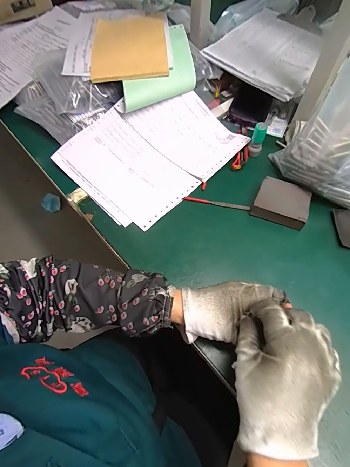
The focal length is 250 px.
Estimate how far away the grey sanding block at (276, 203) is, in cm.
40.0
